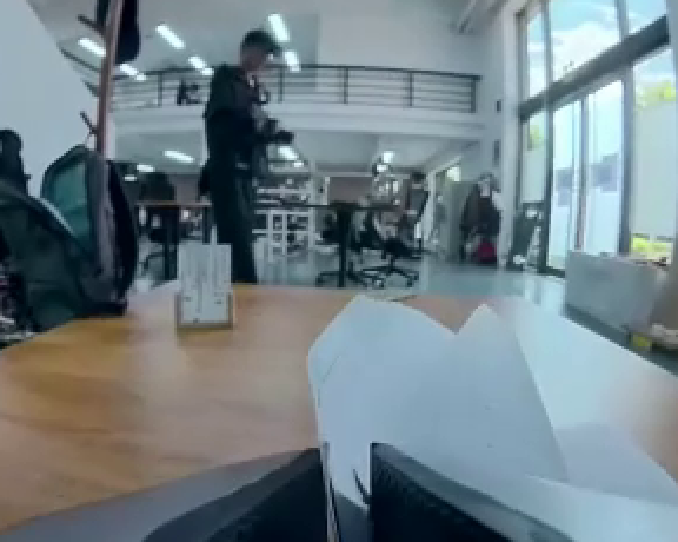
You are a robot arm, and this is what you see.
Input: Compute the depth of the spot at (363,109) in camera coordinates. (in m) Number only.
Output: 5.63
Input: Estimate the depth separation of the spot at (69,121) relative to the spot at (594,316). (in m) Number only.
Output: 0.81
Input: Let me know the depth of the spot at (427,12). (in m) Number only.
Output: 5.04
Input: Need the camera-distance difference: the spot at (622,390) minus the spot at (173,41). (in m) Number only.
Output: -4.75
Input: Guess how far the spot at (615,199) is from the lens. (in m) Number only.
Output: 3.04
